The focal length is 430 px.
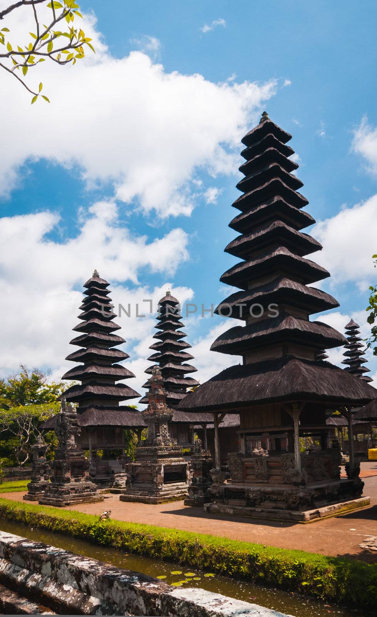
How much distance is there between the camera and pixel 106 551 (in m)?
10.8

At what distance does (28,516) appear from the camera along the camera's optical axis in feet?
48.5

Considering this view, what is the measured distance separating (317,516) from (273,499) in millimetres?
1350

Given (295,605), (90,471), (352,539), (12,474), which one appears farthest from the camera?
(12,474)

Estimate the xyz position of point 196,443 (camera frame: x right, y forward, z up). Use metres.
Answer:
(0.33, 18.62, -5.81)

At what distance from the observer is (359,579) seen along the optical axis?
21.5ft

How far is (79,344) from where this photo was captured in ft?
105

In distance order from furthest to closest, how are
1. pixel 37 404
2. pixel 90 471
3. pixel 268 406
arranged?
pixel 37 404, pixel 90 471, pixel 268 406

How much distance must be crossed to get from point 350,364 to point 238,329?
29273mm

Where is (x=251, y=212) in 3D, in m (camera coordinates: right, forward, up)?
(2.59, 17.77, 3.96)

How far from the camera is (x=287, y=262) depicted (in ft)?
54.3

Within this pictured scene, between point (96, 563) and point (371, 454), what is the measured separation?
1396 inches

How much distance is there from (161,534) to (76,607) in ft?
23.3

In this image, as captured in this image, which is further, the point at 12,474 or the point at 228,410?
the point at 12,474

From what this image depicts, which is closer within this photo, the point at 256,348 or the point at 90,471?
the point at 256,348

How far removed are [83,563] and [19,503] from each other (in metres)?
15.2

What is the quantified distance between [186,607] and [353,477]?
15.0m

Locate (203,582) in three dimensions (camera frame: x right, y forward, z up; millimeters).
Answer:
(289, 8102, -5140)

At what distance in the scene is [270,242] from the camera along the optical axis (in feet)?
56.7

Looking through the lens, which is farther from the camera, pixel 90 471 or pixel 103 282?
pixel 103 282

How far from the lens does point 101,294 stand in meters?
33.9

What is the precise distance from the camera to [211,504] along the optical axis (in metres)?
15.0

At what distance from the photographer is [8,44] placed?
178 inches
